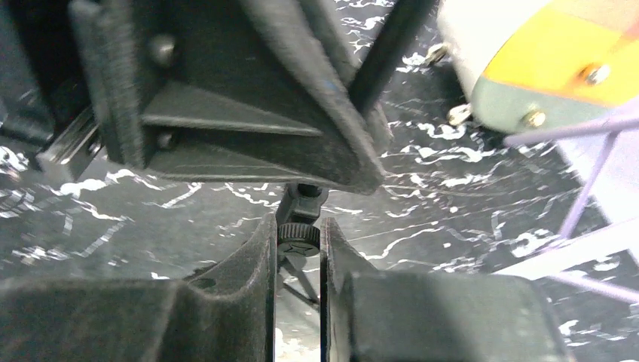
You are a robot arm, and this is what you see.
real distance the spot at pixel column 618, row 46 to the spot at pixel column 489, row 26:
12 cm
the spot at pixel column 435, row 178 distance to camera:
39 cm
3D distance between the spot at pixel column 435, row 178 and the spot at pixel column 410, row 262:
12 cm
